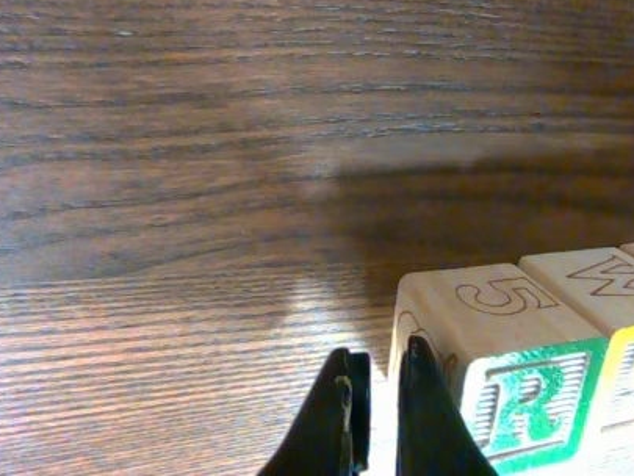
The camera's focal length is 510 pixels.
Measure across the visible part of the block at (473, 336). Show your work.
Real size ≈ 4.5 cm
Edges: (406, 278), (582, 431)
Size in pixels = √((582 - 406)² + (431 - 278)²) = 233 px
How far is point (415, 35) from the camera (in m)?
0.095
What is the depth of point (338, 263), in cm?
10.6
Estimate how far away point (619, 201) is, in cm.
12.6
